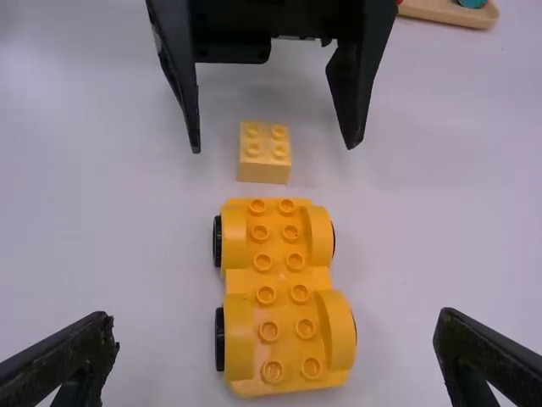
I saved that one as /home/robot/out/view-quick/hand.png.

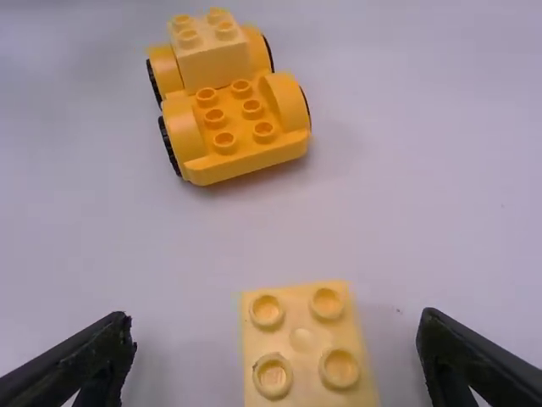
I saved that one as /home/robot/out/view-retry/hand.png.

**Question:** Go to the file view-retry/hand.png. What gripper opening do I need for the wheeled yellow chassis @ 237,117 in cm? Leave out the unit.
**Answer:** 5.4

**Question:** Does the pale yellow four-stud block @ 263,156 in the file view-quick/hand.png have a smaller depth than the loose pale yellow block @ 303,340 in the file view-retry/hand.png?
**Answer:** no

